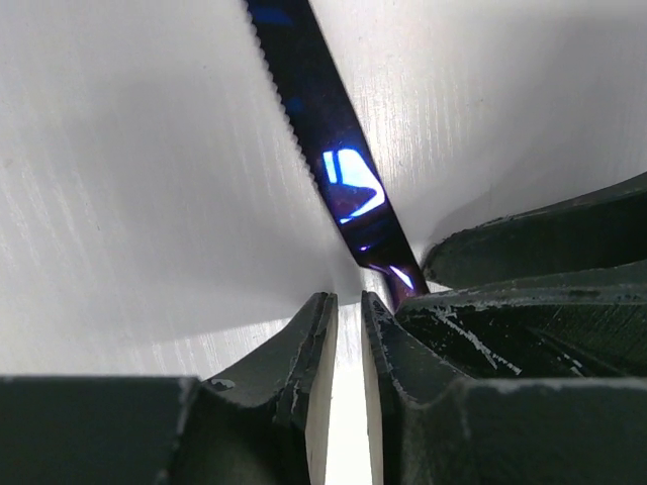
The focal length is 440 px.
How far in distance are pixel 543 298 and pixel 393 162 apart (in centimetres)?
6.7

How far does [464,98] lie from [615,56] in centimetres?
6.1

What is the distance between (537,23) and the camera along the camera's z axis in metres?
0.147

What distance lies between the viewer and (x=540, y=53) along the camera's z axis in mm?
150

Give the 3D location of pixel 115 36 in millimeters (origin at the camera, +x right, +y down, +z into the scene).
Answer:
(-57, -56, 124)

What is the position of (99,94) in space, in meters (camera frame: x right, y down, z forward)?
(-0.063, -0.042, 0.127)

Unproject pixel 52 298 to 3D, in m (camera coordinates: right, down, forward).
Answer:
(-0.084, 0.017, 0.140)

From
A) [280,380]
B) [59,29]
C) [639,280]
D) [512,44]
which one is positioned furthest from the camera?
[512,44]

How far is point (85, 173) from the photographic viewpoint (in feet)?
0.433

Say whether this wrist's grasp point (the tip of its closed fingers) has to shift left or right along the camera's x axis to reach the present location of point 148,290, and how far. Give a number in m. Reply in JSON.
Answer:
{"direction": "left", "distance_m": 0.059}

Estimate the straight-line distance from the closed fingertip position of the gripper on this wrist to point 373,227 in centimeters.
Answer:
2.7

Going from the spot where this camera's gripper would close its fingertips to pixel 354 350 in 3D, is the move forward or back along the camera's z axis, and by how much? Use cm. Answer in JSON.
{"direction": "forward", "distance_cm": 2.7}

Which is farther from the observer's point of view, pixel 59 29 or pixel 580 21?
pixel 580 21

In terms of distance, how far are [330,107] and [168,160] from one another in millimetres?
52

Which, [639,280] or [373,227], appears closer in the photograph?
[639,280]

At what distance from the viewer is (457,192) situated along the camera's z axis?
0.523ft

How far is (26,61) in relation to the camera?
0.400 feet

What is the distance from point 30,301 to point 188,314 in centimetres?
4.5

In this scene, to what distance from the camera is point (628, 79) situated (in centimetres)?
15.9

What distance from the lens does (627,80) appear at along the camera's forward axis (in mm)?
159

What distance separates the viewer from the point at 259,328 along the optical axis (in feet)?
0.519

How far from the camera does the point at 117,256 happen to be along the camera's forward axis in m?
0.140

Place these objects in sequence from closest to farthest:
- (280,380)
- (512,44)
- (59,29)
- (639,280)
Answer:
1. (280,380)
2. (639,280)
3. (59,29)
4. (512,44)

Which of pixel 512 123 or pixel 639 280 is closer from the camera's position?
pixel 639 280

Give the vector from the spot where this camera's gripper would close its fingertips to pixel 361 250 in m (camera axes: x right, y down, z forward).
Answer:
(0.010, -0.014, 0.008)

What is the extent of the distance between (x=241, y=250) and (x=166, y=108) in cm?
4.8
